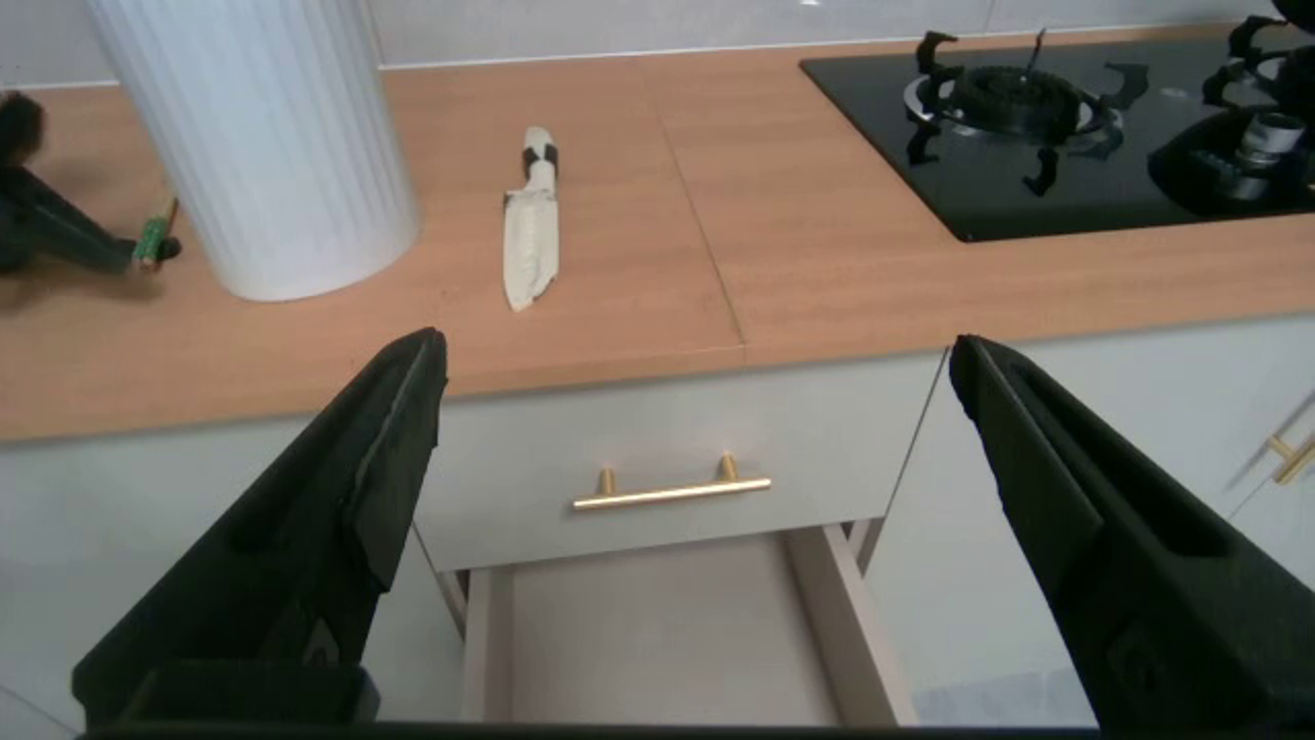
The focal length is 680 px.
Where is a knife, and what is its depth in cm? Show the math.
Pixel: (527, 204)
Opposite edges: (504, 219), (557, 219)
Size in the image = 557 − 504 = 53 px
Physical size ≈ 3.5 cm
Distance = focal length × physical size / size in the image = 680 × 3.5 / 53 = 44.9 cm
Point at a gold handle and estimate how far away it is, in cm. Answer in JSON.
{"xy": [728, 484], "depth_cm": 42.7}
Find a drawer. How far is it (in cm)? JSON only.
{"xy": [814, 422], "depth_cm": 42.1}
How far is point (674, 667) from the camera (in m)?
0.567
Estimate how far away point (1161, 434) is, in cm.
47.6
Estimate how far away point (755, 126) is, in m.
0.570
